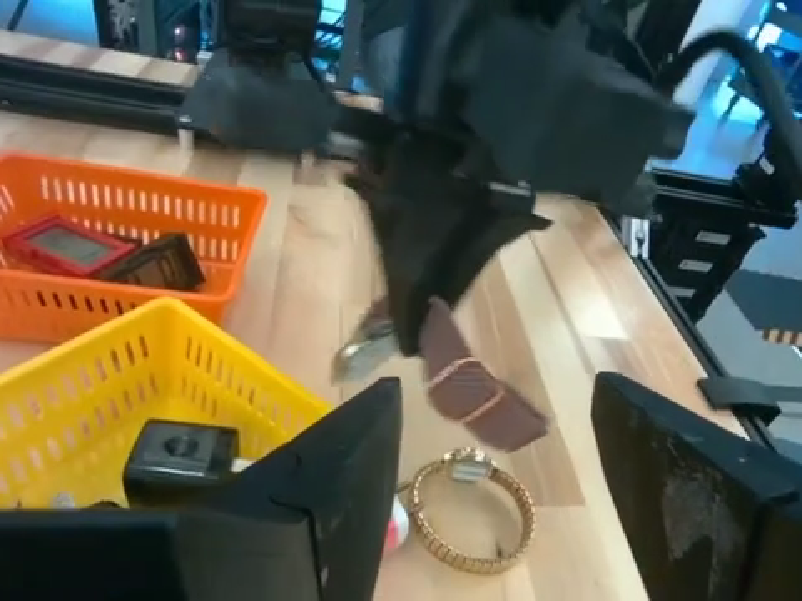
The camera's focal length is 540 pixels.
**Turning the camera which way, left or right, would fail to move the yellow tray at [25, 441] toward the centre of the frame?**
Right.

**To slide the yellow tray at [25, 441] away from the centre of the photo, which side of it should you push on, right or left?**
Right.

